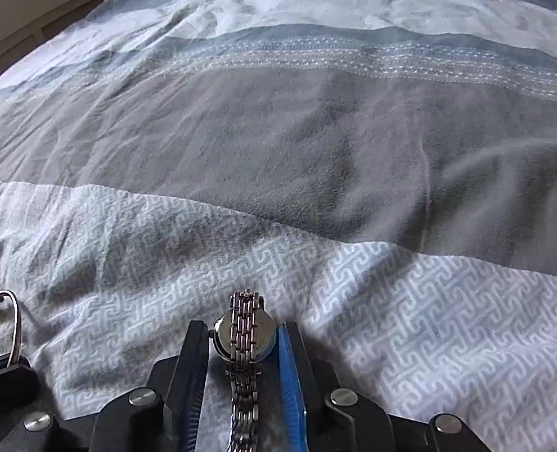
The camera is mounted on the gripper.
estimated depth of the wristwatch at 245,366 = 110 millimeters
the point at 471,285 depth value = 114 millimeters
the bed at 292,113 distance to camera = 204 millimeters
